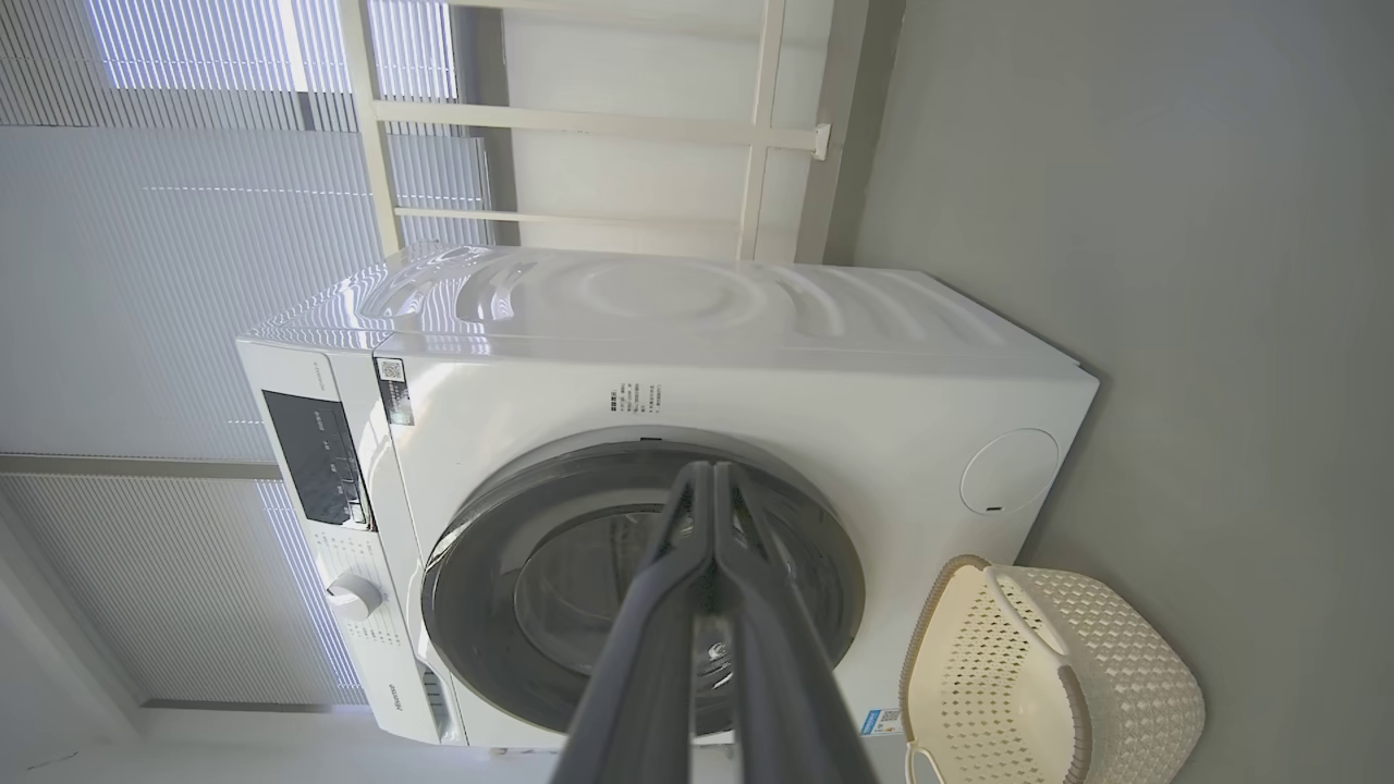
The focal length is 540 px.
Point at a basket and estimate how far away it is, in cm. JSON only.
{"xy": [1014, 662], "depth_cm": 59.5}
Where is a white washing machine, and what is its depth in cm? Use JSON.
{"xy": [496, 388], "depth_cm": 45.6}
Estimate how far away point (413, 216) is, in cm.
110.4
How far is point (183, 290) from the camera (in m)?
1.213
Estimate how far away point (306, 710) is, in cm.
188.8
